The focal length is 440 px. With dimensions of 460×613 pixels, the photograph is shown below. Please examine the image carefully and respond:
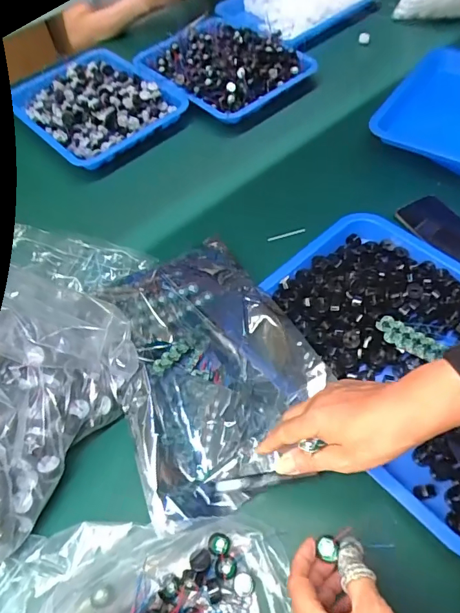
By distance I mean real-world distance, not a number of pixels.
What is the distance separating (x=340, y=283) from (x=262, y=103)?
410 mm

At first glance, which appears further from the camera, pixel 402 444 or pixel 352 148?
pixel 352 148

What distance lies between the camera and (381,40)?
2.897ft

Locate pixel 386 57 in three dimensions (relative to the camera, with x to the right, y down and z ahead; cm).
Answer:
(32.6, -52.0, 91.0)

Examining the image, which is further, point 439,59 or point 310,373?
point 439,59

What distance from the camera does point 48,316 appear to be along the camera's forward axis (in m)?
0.434

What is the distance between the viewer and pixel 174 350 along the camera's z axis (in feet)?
1.743

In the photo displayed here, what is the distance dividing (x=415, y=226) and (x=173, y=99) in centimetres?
50.0

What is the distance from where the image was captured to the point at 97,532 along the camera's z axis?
0.449m

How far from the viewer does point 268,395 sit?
20.21 inches

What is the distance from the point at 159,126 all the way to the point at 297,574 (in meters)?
0.749

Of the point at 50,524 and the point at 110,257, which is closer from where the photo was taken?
the point at 50,524

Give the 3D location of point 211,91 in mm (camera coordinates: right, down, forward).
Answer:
(-34, -396, 802)

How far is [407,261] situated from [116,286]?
398 millimetres

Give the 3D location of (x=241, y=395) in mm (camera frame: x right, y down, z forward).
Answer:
(14, 108, 529)

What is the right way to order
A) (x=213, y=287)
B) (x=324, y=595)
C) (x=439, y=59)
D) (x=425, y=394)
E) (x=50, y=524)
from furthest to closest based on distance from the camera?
1. (x=439, y=59)
2. (x=213, y=287)
3. (x=50, y=524)
4. (x=324, y=595)
5. (x=425, y=394)

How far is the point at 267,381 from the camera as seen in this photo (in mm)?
517

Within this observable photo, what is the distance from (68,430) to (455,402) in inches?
14.60

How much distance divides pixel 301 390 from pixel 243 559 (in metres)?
0.181

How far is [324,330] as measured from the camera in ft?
1.803

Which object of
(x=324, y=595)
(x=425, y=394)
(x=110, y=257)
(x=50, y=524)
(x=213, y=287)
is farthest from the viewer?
(x=110, y=257)

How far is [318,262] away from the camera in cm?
61.3

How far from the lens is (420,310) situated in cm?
57.0
